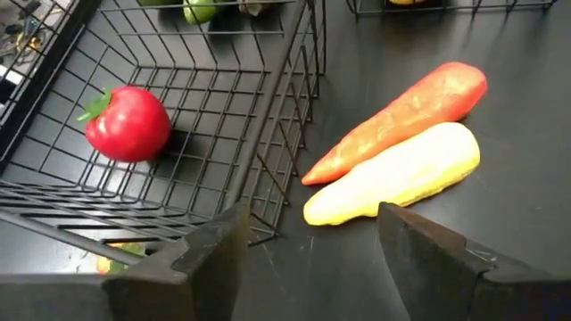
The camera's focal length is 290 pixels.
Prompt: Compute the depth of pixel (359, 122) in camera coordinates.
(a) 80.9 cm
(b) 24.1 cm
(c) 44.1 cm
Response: b

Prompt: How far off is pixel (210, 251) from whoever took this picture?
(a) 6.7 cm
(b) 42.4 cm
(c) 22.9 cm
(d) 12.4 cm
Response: a

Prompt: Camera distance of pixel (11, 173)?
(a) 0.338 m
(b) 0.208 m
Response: a

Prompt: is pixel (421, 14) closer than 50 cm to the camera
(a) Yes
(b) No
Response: a

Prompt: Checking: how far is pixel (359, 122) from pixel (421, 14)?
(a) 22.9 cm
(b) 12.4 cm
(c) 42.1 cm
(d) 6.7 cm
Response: b

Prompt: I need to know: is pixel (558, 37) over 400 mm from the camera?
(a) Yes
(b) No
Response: b

